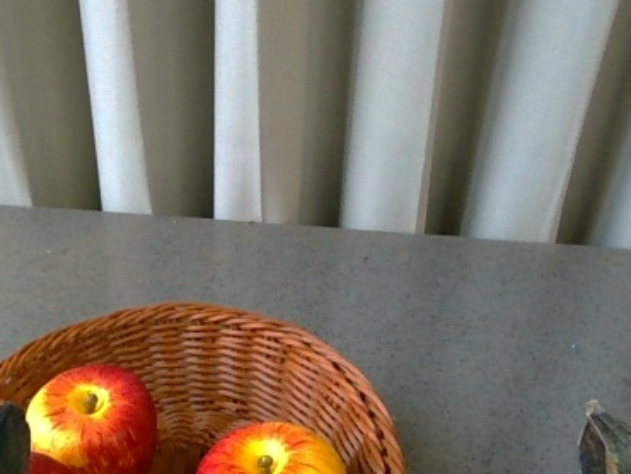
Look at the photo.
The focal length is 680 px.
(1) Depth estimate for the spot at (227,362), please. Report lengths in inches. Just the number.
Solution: 16.7
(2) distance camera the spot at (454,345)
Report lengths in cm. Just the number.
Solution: 54.1
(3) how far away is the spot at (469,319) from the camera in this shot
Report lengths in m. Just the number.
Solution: 0.575
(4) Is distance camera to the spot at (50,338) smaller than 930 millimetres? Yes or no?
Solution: Yes
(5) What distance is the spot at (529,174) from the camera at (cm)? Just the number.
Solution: 65.9
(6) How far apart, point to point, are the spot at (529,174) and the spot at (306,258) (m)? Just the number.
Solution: 0.220
